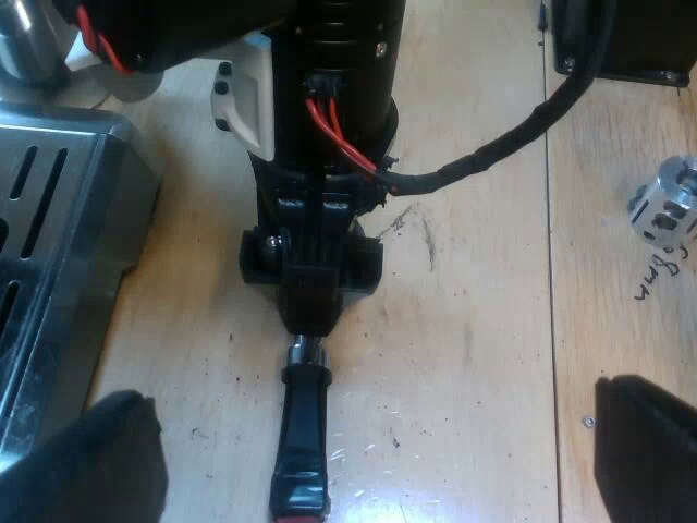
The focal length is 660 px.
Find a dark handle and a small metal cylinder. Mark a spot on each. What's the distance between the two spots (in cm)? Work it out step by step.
Dark handle: pixel (307, 404), depth ≈ 31.9 cm
Small metal cylinder: pixel (665, 213), depth ≈ 36.8 cm
Offset in the image plane ≈ 21.8 cm
Depth offset = 36.8 − 31.9 = 4.9 cm
Distance = √(offset in the image plane² + depth offset²) = √(21.8² + 4.9²) = 22.3 cm
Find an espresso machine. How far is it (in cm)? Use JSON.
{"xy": [54, 251], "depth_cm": 31.6}
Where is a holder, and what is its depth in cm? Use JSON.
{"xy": [305, 436], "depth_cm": 31.2}
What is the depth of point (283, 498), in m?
0.302
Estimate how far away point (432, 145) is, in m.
0.429
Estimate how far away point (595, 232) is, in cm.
39.9
